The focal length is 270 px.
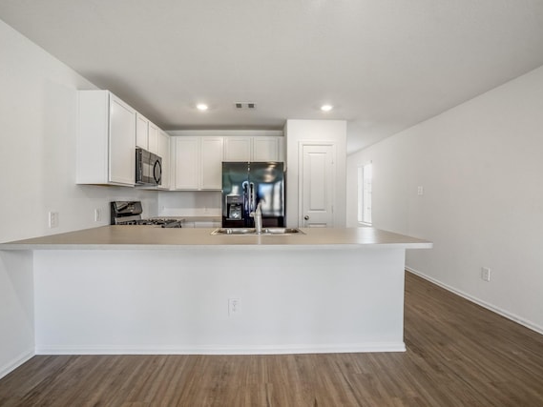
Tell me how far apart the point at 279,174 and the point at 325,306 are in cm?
208

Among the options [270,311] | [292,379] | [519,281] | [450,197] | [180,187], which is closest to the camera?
[292,379]

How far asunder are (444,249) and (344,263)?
7.52 feet

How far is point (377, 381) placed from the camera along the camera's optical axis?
1.71 m

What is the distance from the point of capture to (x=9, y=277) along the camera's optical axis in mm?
1742

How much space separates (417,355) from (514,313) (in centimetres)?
140

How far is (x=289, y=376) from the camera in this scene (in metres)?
1.74

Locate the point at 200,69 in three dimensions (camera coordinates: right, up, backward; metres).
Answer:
(-0.63, 1.19, -2.37)

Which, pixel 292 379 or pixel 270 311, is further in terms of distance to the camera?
pixel 270 311

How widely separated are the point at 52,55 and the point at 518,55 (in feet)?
12.2

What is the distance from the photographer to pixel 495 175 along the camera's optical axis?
2.85 m

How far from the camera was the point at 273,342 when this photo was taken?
2.02 meters

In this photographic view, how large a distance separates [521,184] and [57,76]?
165 inches

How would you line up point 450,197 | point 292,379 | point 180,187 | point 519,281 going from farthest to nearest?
point 180,187
point 450,197
point 519,281
point 292,379

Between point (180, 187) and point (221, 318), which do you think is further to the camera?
point (180, 187)

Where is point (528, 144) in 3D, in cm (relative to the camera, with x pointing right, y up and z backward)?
(235, 54, -252)

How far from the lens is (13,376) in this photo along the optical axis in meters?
1.69

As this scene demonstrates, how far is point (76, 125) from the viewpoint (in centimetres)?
232

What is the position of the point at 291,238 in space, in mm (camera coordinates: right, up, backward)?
(141, -253, -1932)

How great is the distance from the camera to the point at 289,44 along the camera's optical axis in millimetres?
2004

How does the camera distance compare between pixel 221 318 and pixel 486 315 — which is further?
pixel 486 315

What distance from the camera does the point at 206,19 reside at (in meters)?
1.73

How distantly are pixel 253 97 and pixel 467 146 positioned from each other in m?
2.56
